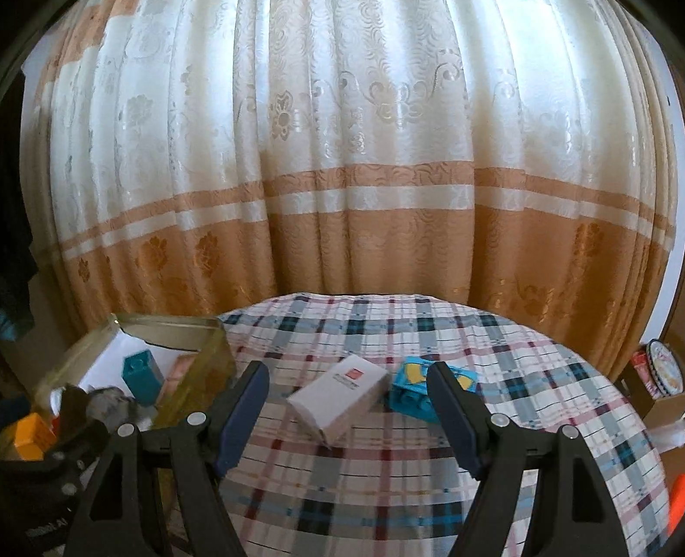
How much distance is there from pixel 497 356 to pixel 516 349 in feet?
0.085

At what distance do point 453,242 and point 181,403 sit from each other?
1.184 ft

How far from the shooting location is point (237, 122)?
0.347 meters

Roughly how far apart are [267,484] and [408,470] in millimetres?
99

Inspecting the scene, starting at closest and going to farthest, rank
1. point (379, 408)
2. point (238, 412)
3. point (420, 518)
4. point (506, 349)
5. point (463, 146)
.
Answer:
point (238, 412), point (420, 518), point (379, 408), point (506, 349), point (463, 146)

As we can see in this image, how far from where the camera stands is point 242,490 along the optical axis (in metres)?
0.131

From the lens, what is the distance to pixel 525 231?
415 millimetres

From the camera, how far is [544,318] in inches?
17.52

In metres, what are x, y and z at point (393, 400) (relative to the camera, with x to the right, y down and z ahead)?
(0.041, 0.098, 0.195)

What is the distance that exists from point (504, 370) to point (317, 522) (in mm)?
211

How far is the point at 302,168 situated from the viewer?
0.379 metres

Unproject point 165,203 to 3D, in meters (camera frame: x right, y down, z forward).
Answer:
(-0.398, -0.174, 0.490)

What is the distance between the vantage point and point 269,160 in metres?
0.390

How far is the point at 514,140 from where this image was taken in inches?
11.70

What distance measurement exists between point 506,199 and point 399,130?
7.43 inches

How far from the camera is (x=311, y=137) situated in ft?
1.180

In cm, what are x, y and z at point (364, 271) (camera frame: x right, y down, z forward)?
(3.3, -1.1, 40.6)

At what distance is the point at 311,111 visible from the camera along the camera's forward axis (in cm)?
34.1

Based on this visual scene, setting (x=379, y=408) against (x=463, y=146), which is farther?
(x=463, y=146)

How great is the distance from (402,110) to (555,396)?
1.294 ft

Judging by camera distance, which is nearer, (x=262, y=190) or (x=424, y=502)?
(x=424, y=502)

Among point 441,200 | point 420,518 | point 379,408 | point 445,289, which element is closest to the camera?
point 420,518

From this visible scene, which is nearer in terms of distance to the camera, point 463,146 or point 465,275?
point 463,146
